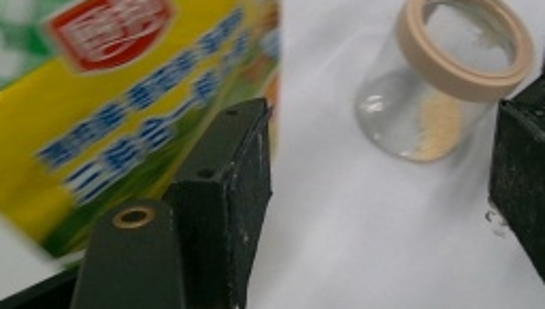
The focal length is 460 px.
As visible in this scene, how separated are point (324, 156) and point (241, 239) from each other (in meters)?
0.216

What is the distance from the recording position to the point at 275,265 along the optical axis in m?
0.258

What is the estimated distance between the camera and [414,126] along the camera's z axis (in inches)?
11.07

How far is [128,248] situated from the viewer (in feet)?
0.218

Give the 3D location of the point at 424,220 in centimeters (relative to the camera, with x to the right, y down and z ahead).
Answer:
(9.7, 4.2, 28.5)

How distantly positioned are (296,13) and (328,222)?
6.52 inches

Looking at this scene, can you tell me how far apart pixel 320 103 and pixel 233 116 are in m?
0.222

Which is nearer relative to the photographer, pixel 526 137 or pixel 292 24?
pixel 526 137

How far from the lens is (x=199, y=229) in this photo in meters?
0.076

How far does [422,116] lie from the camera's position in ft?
0.877

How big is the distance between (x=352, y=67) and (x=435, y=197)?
111 mm

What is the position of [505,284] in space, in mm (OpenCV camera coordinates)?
(145, 81, 274)

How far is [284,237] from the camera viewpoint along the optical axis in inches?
10.46

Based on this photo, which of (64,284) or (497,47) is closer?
(64,284)

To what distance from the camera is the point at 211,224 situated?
0.246 feet

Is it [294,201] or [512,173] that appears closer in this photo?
[512,173]

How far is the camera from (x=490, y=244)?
0.934 ft
